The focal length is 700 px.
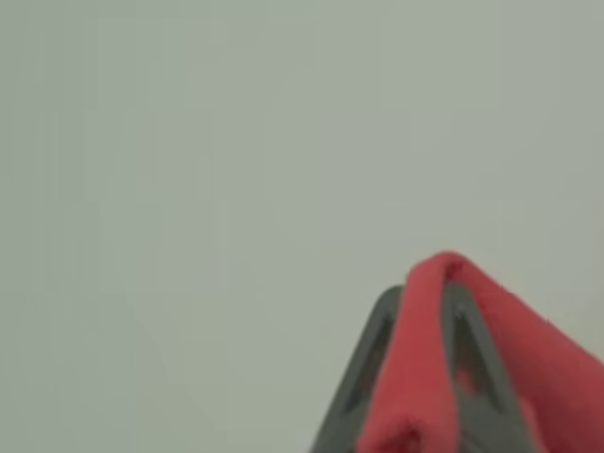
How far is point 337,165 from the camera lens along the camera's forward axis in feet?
1.369

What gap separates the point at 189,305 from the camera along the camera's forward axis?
1.396 feet

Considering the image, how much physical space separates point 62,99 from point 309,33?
0.473 feet

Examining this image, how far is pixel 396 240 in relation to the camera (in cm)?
41.6

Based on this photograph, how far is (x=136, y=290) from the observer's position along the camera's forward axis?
42.7cm

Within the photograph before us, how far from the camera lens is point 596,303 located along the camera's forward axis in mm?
409

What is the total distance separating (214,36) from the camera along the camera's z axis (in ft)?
1.375

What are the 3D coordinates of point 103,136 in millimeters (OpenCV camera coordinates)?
(-109, -50, 425)

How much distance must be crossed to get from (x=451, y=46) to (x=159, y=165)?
183 millimetres

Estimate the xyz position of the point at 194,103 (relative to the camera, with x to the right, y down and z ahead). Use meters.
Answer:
(-0.058, -0.069, 0.421)

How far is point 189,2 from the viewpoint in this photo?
0.419m

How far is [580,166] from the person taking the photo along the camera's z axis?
1.338 ft

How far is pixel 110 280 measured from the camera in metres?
0.428

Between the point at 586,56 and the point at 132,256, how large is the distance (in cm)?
29.2

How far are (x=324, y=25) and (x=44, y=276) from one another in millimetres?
217

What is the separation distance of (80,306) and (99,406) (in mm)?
61

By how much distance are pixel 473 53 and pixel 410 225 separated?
10.7 cm

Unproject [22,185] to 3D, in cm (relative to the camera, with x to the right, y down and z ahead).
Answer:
(-15.5, -2.2, 42.9)
